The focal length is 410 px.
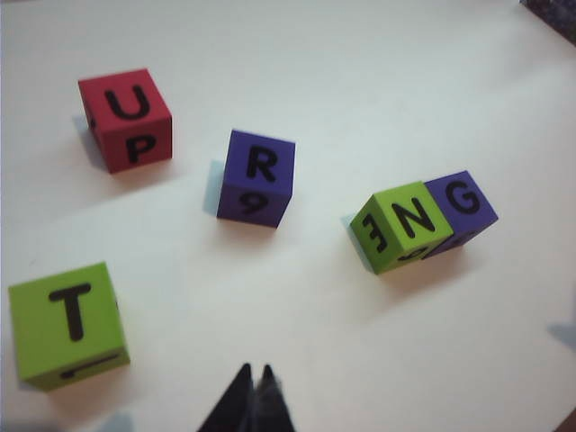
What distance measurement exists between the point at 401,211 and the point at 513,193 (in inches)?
7.34

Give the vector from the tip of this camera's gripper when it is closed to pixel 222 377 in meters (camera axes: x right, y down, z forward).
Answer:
(-0.039, 0.069, 0.178)

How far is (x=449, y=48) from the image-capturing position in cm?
53.1

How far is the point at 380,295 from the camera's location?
333 mm

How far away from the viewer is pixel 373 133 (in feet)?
1.381

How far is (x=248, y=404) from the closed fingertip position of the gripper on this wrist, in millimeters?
10

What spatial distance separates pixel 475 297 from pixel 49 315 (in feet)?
1.043

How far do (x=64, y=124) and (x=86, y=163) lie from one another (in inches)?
1.68

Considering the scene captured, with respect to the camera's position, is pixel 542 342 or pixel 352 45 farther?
pixel 352 45

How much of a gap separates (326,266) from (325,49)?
0.880 feet

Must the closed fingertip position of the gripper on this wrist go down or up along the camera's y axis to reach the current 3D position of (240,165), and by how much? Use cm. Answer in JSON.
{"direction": "up", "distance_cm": 7.6}

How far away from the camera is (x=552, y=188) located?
1.476 ft

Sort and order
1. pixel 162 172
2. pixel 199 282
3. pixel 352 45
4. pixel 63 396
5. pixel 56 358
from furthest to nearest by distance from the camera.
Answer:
1. pixel 352 45
2. pixel 162 172
3. pixel 199 282
4. pixel 63 396
5. pixel 56 358

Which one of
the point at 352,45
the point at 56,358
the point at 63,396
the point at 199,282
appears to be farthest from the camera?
the point at 352,45

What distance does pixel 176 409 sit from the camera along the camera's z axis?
0.258 meters

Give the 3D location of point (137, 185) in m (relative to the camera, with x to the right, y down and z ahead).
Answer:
(-0.126, -0.025, 0.325)

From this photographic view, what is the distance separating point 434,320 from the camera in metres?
0.334

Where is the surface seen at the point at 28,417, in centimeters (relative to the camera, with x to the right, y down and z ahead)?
(-15.5, 11.6, 23.6)

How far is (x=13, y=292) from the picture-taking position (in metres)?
0.220

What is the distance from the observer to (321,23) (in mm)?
488

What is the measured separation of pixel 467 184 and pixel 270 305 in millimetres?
194

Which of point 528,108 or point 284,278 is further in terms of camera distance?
point 528,108

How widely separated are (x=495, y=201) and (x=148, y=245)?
0.335 m

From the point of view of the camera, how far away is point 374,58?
48.2 centimetres

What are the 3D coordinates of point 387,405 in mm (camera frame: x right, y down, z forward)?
(65, 134, 291)

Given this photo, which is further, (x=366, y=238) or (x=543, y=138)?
(x=543, y=138)

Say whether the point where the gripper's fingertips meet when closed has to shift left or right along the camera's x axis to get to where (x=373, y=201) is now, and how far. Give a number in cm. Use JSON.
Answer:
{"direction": "right", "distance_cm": 7.0}
